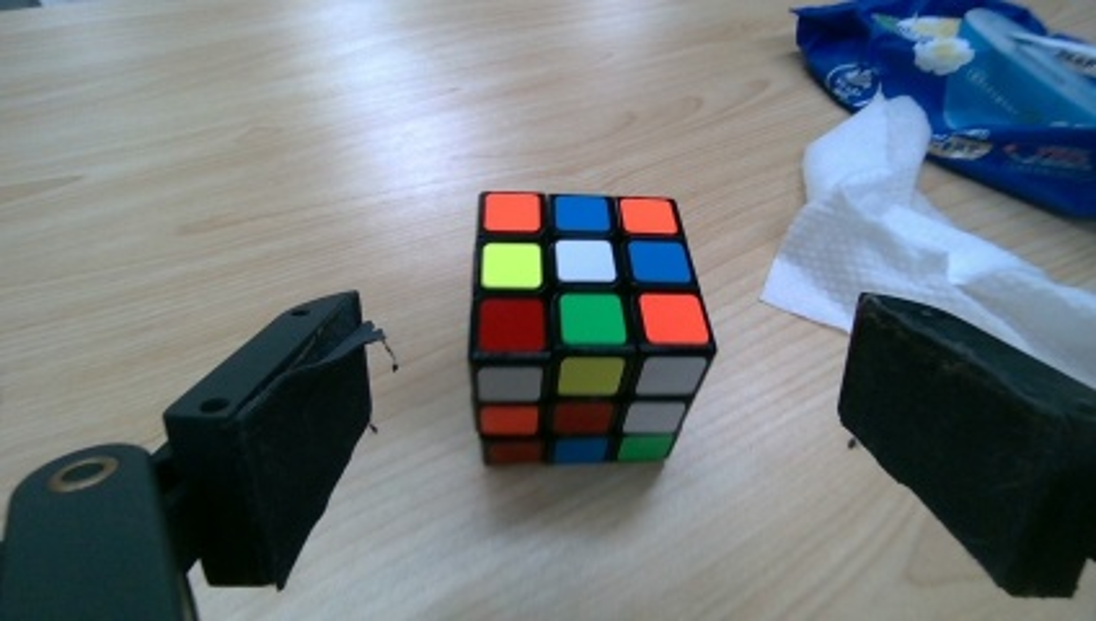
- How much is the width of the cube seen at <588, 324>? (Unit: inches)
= 2.1
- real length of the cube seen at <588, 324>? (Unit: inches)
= 3.0
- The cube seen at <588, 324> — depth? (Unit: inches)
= 5.0
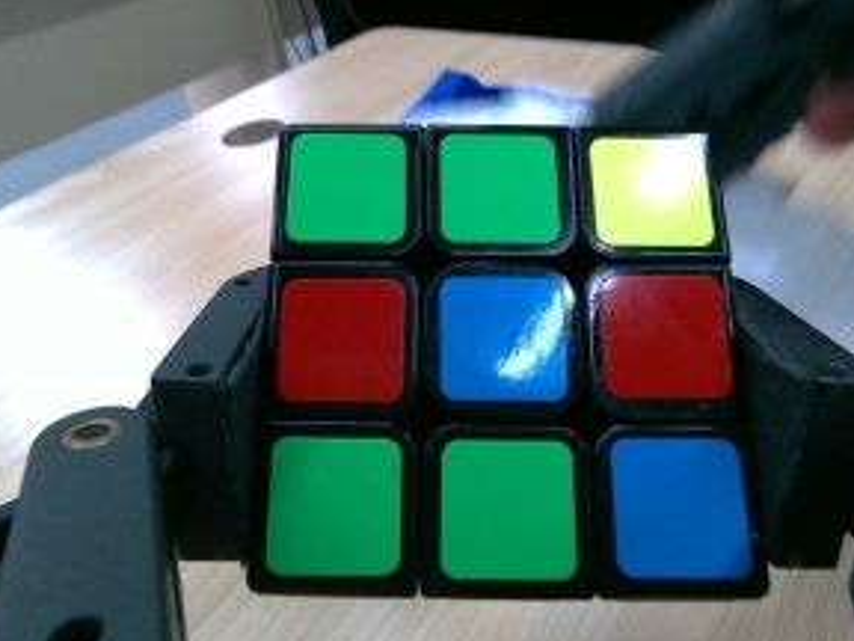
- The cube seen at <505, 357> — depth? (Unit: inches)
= 3.3
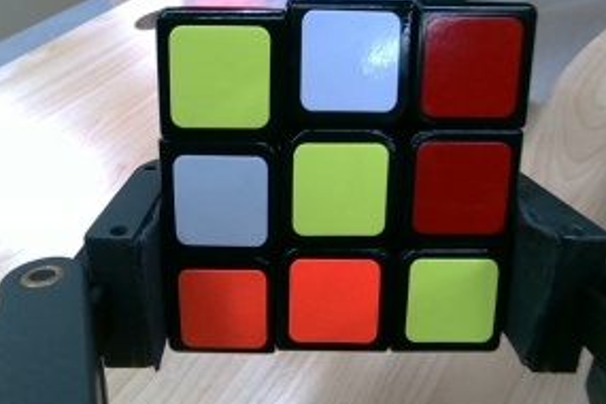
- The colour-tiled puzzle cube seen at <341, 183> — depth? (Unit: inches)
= 3.1
